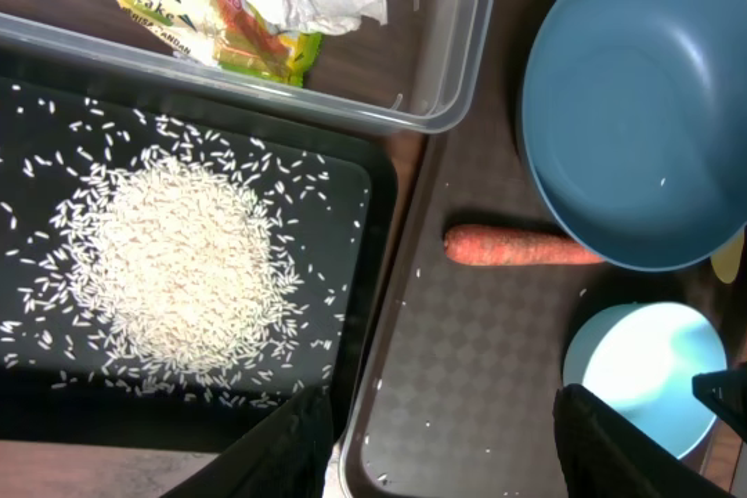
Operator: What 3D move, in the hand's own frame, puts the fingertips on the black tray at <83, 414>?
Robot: Shift 20 centimetres left, 12 centimetres down and 11 centimetres forward.
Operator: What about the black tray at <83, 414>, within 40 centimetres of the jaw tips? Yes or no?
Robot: Yes.
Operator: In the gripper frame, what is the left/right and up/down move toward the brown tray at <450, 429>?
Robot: The in-plane displacement from the gripper axis to the brown tray at <450, 429> amounts to 1 centimetre right and 19 centimetres down.
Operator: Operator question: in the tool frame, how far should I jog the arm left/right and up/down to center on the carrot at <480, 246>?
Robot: To center the carrot at <480, 246> on the tool axis, the gripper moves 3 centimetres right and 5 centimetres down.
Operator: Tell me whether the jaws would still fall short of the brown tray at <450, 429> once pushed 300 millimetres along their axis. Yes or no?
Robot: No.
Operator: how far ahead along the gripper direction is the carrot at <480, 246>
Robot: 19 centimetres forward.
